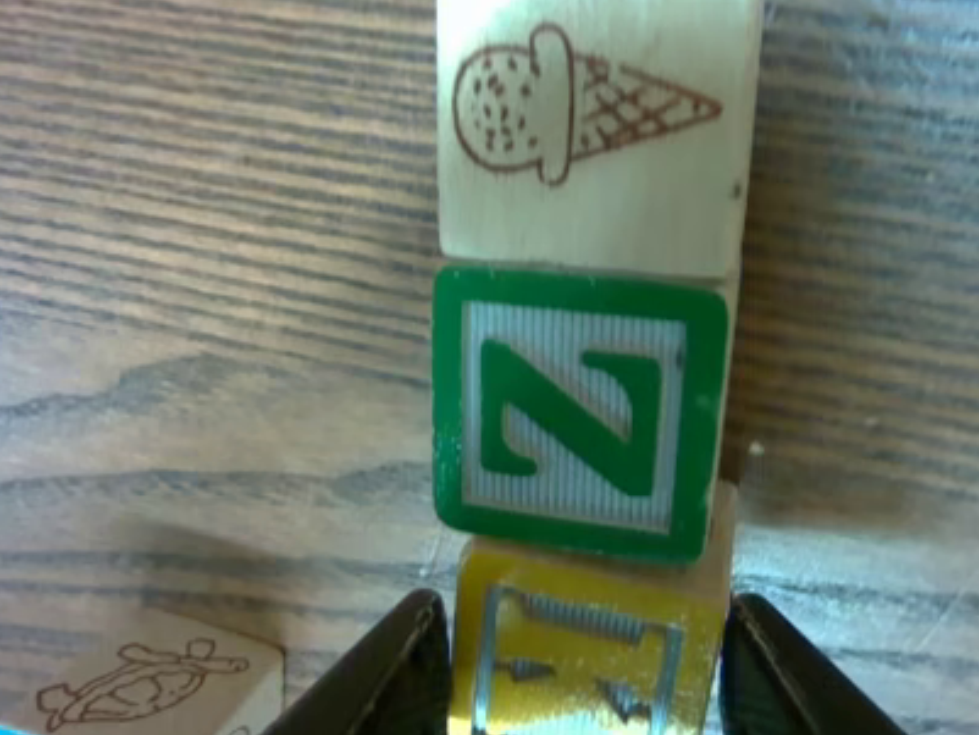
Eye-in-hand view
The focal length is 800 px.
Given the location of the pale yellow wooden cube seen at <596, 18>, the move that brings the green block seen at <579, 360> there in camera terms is 0.002 meters to the right, 0.030 meters up and 0.009 meters back.
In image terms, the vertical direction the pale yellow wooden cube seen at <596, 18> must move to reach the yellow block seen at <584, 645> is down.
